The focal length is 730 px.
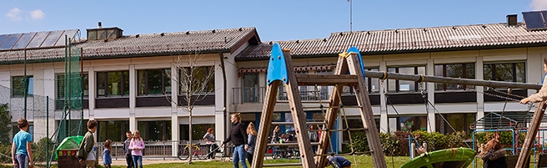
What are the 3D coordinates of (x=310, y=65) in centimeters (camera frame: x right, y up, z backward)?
(191, 95, -3820)

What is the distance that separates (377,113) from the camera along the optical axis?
1460 inches

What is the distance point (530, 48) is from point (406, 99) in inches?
244

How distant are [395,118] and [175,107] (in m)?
11.4

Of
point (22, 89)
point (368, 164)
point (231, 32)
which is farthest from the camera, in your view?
point (231, 32)

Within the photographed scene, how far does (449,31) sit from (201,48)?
1370 centimetres

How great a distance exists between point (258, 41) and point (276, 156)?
40.9 feet

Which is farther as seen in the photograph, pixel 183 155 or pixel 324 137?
pixel 183 155

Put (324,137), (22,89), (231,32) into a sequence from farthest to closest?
(231,32)
(22,89)
(324,137)

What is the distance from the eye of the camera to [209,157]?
34215 mm

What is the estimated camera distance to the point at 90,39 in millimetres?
45941

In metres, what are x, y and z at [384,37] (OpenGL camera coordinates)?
(6.01, 2.54, -40.24)

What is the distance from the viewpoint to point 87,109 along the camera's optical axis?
131 feet

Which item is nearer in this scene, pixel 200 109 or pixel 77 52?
pixel 77 52

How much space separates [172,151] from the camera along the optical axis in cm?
3852

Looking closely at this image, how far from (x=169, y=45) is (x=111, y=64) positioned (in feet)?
11.5

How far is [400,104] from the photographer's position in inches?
1450

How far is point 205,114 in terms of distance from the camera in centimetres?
3856

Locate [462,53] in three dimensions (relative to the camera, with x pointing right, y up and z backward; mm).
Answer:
(9196, 1473, -36544)

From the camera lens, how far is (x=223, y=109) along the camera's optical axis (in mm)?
38065

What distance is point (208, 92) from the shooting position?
126 feet

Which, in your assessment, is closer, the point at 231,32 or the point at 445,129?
the point at 445,129

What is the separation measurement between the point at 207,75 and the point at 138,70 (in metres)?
3.94
